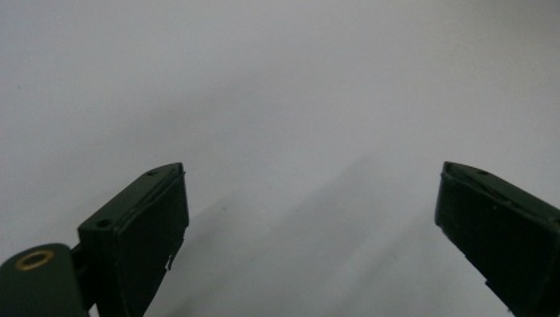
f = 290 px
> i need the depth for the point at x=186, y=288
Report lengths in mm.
Somewhere near 107 mm.
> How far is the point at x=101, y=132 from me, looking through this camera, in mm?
Estimated at 135 mm.
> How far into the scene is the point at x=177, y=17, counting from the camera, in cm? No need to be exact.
Roughly 18 cm from the viewpoint.
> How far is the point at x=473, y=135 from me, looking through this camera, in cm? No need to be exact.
The camera is 15 cm from the point at x=473, y=135.
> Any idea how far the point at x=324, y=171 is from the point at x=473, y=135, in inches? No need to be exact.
Just about 3 in.
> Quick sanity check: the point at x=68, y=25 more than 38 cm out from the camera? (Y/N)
N.
